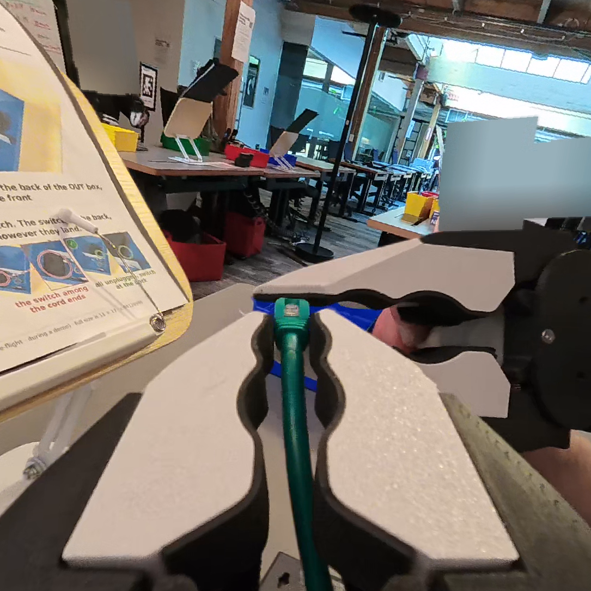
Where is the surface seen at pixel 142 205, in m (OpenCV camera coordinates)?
(-0.121, -0.066, 0.359)

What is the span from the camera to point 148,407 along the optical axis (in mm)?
87

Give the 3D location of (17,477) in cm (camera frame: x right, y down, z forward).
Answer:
(-23.2, 15.5, 34.6)

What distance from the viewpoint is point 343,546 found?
0.065 meters

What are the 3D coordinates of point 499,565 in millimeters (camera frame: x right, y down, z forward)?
(29, 39, 58)

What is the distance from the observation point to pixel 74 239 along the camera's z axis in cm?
29.0

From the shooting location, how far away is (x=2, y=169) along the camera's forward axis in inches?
10.71

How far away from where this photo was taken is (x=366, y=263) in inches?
6.31

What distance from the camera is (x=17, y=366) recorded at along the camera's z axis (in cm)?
21.6

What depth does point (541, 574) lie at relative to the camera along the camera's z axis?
2.20 inches

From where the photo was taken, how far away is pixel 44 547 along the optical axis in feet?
0.194

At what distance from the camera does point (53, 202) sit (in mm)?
291
